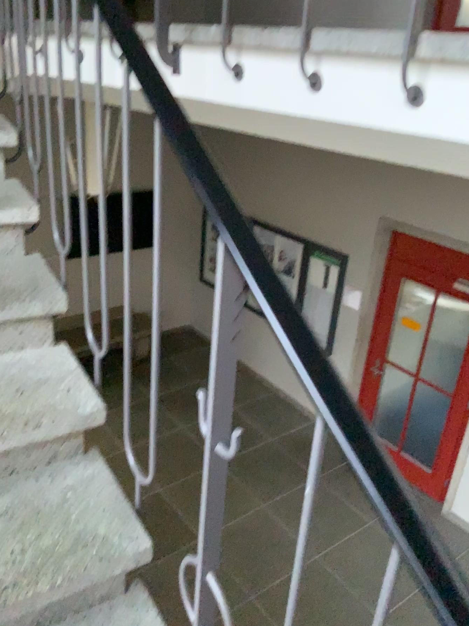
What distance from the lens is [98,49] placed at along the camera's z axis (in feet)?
6.18

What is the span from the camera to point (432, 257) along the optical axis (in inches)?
190

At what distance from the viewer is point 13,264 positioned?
5.33 feet

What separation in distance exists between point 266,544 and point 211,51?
4.06 m

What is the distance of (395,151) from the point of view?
1447mm

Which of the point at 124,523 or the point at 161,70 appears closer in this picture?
the point at 124,523

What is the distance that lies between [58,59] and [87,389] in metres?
0.98

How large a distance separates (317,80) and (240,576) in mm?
3827

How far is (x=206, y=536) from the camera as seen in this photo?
3.46 feet

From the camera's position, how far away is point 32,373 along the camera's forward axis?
142 cm

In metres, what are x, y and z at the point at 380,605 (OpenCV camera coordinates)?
(0.17, 0.35, 0.68)

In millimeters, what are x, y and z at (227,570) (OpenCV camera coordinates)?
(-55, 1968, 4326)

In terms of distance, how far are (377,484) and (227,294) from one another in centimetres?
32

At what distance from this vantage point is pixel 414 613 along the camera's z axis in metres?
3.91

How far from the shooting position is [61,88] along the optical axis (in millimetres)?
1605

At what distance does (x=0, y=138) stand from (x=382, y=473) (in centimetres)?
163

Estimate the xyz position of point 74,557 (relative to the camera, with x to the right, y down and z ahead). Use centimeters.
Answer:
(-32, 50, 114)

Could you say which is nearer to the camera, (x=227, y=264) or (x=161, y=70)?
(x=227, y=264)

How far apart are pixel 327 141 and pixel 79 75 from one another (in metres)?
0.85

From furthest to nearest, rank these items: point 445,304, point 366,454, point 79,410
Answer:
point 445,304 > point 79,410 > point 366,454

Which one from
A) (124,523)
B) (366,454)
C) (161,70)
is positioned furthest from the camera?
(161,70)

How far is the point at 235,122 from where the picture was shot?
1764 millimetres

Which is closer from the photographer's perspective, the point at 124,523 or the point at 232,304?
the point at 232,304
